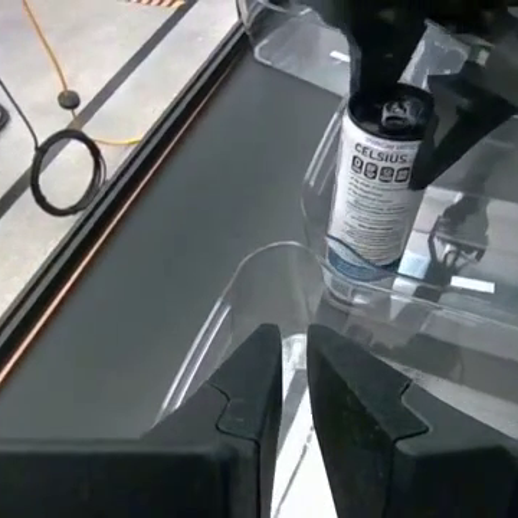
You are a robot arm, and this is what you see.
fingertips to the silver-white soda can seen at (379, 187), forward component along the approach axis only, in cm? 16.1 cm
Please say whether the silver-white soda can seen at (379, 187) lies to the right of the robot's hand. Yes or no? yes
